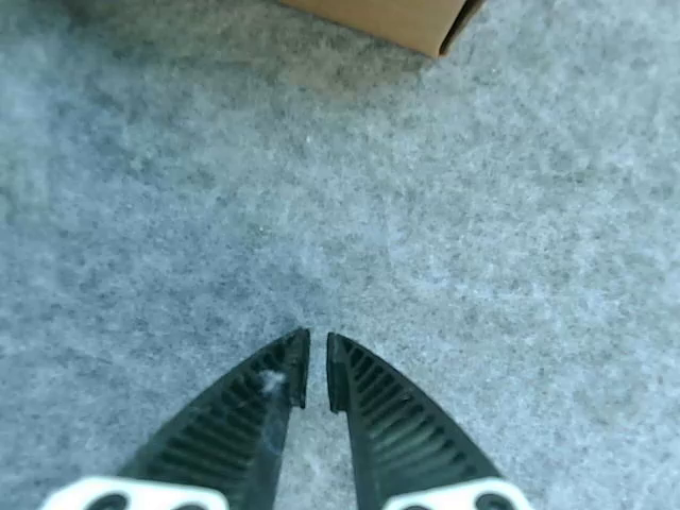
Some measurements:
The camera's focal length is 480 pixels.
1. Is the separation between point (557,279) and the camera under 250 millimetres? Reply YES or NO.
YES
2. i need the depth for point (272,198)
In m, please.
Roughly 0.135 metres
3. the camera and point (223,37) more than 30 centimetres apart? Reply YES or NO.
NO
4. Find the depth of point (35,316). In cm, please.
Roughly 12.5 centimetres
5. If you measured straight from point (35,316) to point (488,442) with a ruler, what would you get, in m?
Roughly 0.127 metres
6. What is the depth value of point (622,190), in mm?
Roughly 147 millimetres
